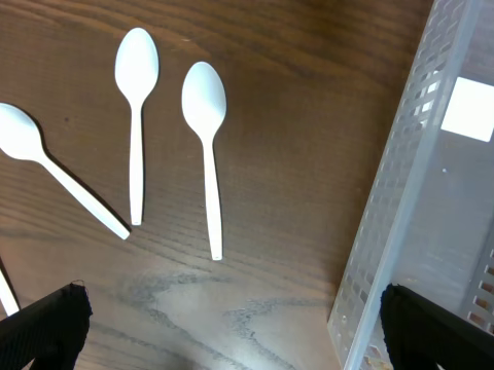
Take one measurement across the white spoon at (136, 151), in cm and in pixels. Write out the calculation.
Actual size ≈ 16.8 cm
Opposite edges: (136, 28), (136, 224)
Size in the image = 224 - 28 = 196 px
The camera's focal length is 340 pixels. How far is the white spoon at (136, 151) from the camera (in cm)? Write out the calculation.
Distance = focal length * actual size / size in the image = 340 * 16.8 / 196 = 29.1 cm
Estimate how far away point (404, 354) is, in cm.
8.3
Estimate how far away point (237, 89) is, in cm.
28.3
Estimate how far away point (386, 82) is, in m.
0.279
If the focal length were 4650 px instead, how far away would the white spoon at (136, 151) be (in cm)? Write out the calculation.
Distance = focal length * actual size / size in the image = 4650 * 16.8 / 196 = 398.6 cm
